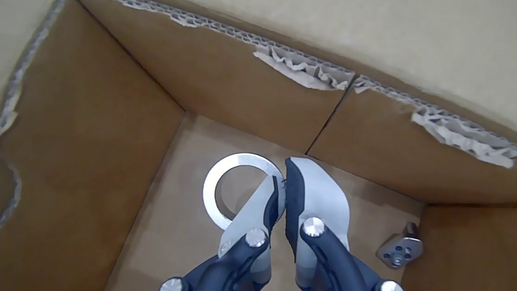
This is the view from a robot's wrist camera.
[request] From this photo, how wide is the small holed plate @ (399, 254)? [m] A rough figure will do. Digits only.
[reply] 0.03
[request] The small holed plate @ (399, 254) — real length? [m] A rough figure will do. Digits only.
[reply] 0.05
